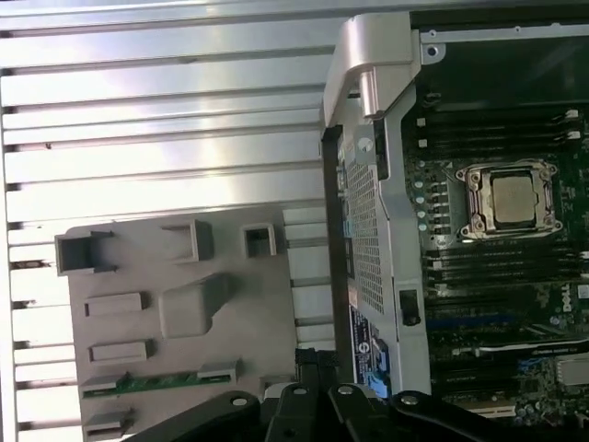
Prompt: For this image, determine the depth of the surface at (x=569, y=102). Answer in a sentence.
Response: The surface at (x=569, y=102) is at a depth of 35.7 cm.

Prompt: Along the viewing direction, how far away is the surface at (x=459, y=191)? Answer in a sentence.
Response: The distance between the lens and the surface at (x=459, y=191) is 35.5 cm.

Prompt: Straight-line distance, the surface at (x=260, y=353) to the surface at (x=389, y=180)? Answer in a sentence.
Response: Between the surface at (x=260, y=353) and the surface at (x=389, y=180), the distance is 22.5 cm.

